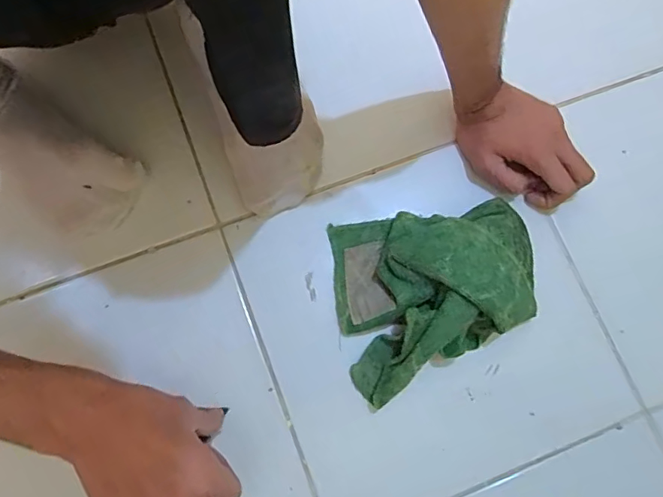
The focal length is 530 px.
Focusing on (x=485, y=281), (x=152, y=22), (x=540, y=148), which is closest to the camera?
(x=485, y=281)

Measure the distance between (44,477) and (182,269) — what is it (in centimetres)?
20.5

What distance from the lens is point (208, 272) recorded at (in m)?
0.492

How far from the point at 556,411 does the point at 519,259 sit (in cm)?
13.8

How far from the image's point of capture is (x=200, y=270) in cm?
49.2

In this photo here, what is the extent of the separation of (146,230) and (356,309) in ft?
0.690

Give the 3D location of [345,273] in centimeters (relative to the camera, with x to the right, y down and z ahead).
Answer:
(1.3, 2.3, 48.7)

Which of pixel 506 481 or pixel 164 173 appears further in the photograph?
pixel 164 173

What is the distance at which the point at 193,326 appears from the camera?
1.575 ft

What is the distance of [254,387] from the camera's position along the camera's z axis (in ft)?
1.540

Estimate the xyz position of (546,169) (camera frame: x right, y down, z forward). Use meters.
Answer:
(0.196, -0.072, 0.479)

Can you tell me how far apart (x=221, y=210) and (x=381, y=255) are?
15.6cm

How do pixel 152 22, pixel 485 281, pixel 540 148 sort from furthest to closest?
pixel 152 22, pixel 540 148, pixel 485 281

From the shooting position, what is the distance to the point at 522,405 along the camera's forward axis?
0.468 meters

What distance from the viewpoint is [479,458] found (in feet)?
1.500

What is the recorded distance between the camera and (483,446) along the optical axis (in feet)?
1.507

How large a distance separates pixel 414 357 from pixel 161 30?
407 millimetres

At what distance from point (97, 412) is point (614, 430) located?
421 mm

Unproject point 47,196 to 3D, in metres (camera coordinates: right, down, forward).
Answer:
(-0.247, -0.045, 0.463)

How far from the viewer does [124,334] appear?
47.1cm

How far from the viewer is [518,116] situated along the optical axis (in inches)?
19.37

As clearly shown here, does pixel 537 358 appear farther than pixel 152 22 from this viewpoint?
No

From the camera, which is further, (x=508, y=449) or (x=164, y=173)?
(x=164, y=173)
